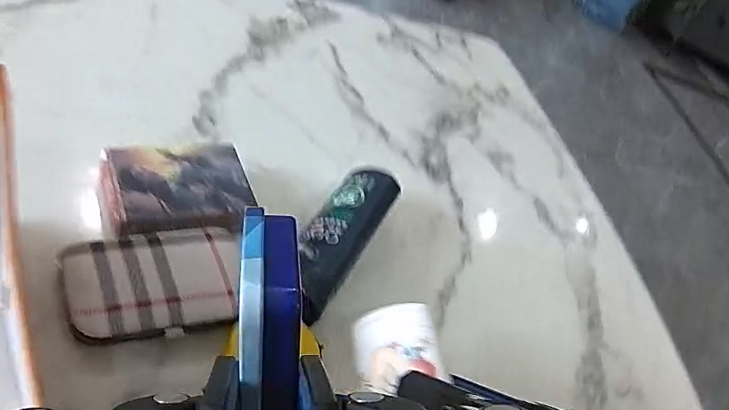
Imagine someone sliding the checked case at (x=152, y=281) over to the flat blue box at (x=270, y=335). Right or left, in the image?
Right
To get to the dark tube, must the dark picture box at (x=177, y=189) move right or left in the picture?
Right
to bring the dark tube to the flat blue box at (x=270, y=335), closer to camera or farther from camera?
Closer
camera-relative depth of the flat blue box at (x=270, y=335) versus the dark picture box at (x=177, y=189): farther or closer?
Closer
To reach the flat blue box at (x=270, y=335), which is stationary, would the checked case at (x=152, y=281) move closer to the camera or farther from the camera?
Closer
